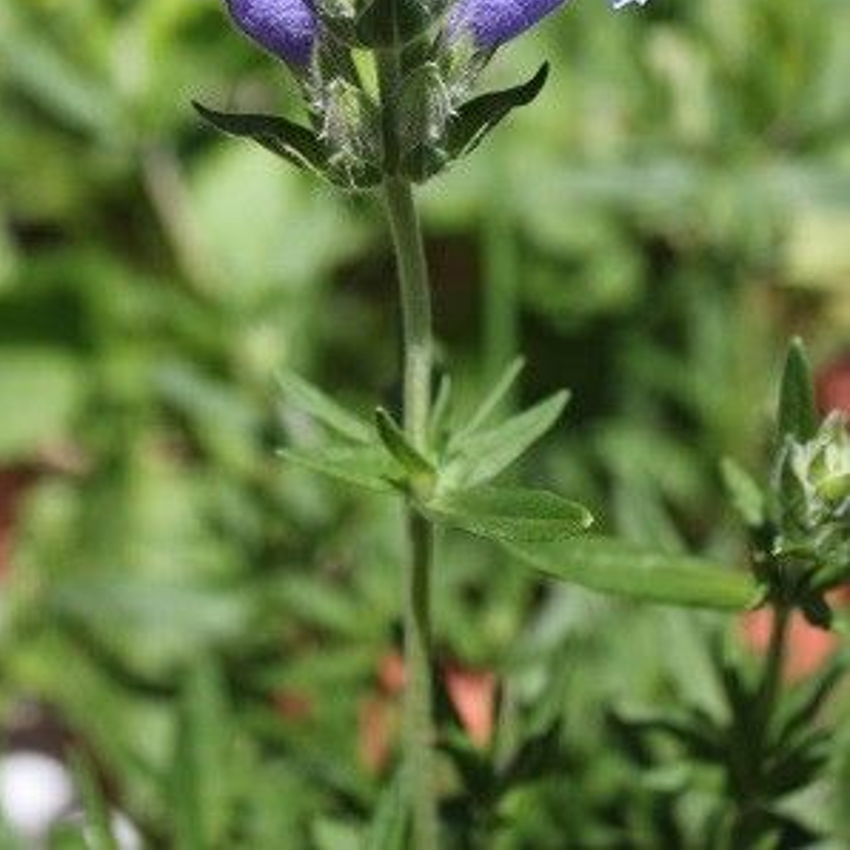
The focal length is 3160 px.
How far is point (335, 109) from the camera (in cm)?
33.8
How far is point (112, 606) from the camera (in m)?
0.518
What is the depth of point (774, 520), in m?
0.350
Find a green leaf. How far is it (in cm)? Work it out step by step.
Pixel: (643, 574)
Edges: (506, 546), (763, 594)
Span in pixels = √((763 - 506)² + (594 - 546)²) = 261 px
Physical span ≈ 2.9 cm
Depth = focal length × physical span / span in pixels = 3160 × 2.9 / 261 = 35.1 cm
